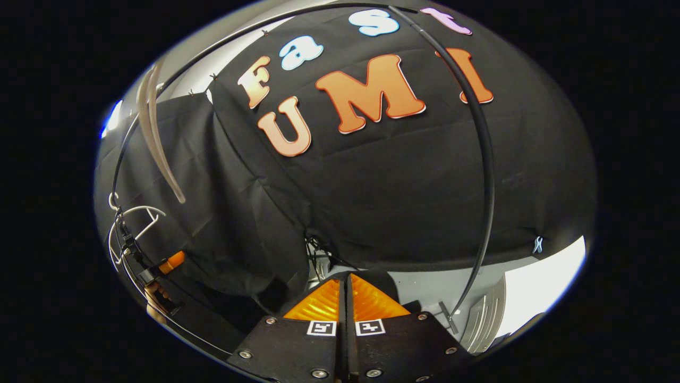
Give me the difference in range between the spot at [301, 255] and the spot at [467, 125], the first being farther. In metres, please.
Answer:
about 0.680 metres
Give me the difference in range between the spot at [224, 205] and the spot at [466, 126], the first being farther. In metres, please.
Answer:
about 0.430 metres
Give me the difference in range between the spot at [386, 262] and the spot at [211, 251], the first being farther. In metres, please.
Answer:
about 0.306 metres
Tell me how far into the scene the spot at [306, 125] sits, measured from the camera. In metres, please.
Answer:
about 0.744 metres
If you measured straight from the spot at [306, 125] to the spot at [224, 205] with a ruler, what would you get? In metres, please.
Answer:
about 0.785 metres
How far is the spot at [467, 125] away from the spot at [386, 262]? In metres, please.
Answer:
about 1.079 metres
